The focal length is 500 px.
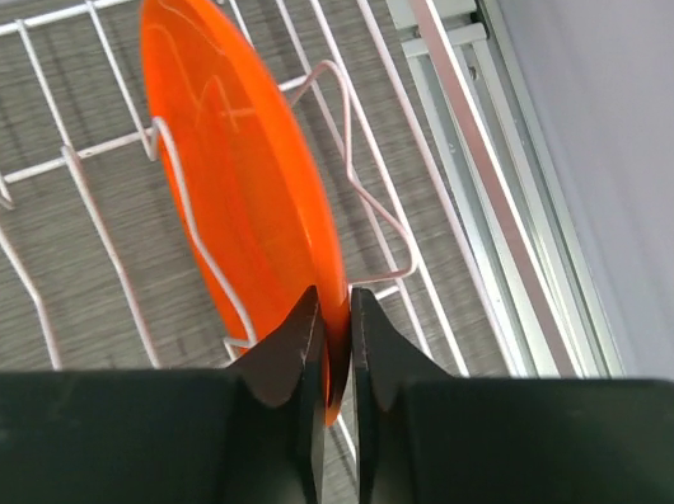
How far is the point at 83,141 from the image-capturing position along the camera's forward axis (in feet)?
0.768

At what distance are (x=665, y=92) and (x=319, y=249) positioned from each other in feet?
0.741

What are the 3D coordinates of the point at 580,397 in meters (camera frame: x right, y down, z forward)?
(0.017, 0.010, 0.033)

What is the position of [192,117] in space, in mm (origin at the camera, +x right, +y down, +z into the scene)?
(-56, -53, 194)

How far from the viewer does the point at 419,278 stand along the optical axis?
0.267m

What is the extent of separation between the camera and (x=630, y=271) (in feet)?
0.991

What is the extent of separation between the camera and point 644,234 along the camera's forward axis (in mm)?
284

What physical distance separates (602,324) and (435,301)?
0.139 metres

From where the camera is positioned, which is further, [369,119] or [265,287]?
[369,119]

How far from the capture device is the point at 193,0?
0.419 feet

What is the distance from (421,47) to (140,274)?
0.652ft

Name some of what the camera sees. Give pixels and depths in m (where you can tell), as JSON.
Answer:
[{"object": "metal rail", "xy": [474, 123]}, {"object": "white wire dish rack", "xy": [42, 161]}, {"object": "orange plate", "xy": [239, 174], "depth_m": 0.185}]

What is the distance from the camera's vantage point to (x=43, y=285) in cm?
23.1

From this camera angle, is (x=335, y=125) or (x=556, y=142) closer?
(x=335, y=125)

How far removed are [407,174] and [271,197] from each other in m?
0.116

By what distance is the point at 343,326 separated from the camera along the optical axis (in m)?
0.117

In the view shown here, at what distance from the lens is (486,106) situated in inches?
11.99

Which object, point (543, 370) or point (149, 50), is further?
point (543, 370)
